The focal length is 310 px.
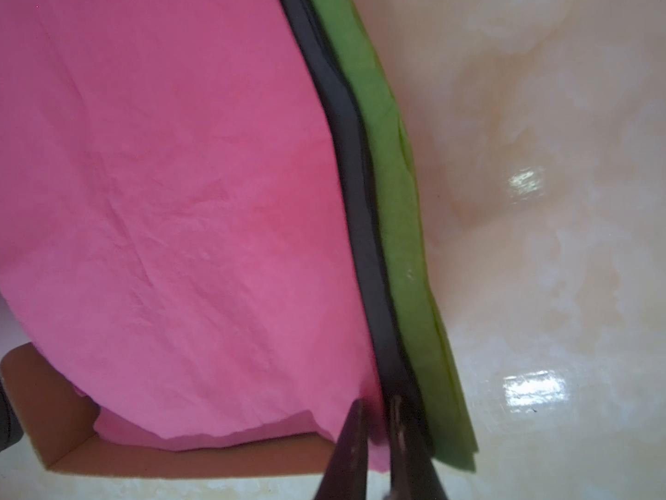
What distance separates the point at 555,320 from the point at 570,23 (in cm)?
10.9

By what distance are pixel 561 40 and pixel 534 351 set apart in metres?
0.119

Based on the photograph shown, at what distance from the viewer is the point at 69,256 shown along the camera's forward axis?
0.154m

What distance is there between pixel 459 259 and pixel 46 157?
0.179m

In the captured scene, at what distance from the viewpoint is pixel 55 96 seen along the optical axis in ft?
0.447

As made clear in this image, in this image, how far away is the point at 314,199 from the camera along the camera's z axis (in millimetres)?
99

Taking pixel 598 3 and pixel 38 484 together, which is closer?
pixel 598 3

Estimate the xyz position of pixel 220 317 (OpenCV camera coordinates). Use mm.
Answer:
(-43, 25, 130)

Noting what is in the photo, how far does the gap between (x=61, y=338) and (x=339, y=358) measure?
0.148 m

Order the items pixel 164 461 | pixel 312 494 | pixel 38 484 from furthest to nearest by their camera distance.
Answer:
pixel 38 484 → pixel 312 494 → pixel 164 461

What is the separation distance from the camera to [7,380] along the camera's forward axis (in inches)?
7.19

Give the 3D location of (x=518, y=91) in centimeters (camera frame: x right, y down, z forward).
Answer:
(7.3, -5.8, 11.2)

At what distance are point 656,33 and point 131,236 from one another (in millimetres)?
209

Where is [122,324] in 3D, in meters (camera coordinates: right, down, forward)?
(-0.092, 0.031, 0.153)

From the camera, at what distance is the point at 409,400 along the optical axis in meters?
0.087

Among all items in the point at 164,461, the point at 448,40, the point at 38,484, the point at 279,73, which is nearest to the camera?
the point at 279,73

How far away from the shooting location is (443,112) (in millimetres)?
124

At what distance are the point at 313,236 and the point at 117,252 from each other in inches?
3.63

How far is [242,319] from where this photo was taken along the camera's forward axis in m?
0.126

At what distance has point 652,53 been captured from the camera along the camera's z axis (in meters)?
0.093

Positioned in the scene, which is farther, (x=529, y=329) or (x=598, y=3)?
(x=529, y=329)

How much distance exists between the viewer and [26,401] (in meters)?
0.187

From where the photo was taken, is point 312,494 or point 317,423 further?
point 312,494
